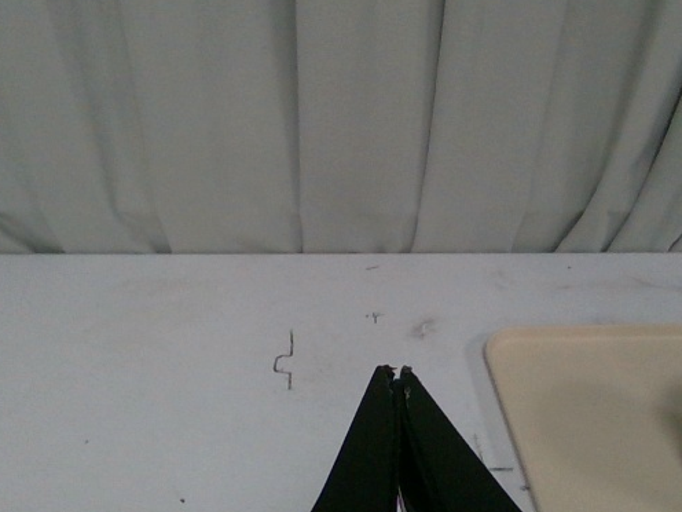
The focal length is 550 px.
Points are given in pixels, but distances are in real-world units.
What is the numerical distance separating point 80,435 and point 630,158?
1.717 ft

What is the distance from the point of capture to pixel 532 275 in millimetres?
566

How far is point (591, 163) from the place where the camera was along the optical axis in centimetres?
52.7

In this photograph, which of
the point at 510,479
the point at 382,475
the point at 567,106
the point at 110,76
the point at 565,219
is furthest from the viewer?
the point at 565,219

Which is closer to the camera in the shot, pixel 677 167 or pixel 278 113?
pixel 278 113

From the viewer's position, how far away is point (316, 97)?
1.512 feet

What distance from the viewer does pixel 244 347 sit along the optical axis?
0.468m

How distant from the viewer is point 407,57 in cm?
44.4

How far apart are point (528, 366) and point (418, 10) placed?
0.297 metres

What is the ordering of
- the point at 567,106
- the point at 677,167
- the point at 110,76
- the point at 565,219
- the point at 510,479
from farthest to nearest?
the point at 565,219 > the point at 677,167 > the point at 567,106 > the point at 110,76 > the point at 510,479

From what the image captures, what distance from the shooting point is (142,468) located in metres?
0.364

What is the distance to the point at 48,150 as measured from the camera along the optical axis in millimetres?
485

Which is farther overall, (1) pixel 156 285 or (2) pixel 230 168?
(1) pixel 156 285

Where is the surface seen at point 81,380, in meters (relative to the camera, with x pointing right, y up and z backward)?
(-0.207, -0.099, -0.434)

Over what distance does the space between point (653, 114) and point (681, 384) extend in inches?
9.20

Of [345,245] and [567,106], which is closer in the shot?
[567,106]

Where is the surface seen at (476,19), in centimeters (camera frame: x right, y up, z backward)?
(10.5, 18.3, -42.6)

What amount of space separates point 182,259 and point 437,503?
0.545m

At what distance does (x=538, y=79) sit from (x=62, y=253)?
50.7 centimetres

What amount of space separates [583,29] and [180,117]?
1.123 feet

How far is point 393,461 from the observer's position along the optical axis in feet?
0.246

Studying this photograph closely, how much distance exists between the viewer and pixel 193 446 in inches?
14.95

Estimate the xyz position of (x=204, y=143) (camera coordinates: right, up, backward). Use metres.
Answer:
(-0.122, 0.100, -0.487)
